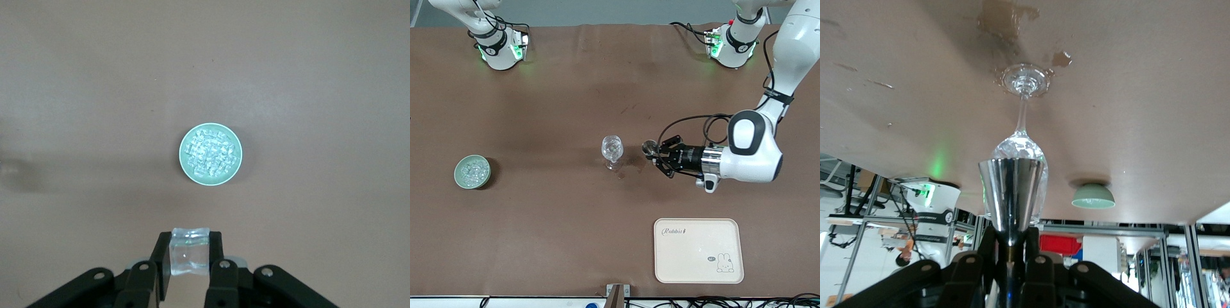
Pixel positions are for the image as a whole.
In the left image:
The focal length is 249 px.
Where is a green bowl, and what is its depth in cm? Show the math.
Location: (181, 154)
Edge pixels: (179, 154), (242, 154)
Size in the image = 242 - 179 = 63 px
Actual size ≈ 13.8 cm
Depth = focal length × actual size / size in the image = 249 × 13.8 / 63 = 54.5 cm
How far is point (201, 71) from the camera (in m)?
0.561
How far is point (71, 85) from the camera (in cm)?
56.8
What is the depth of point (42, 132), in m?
0.581
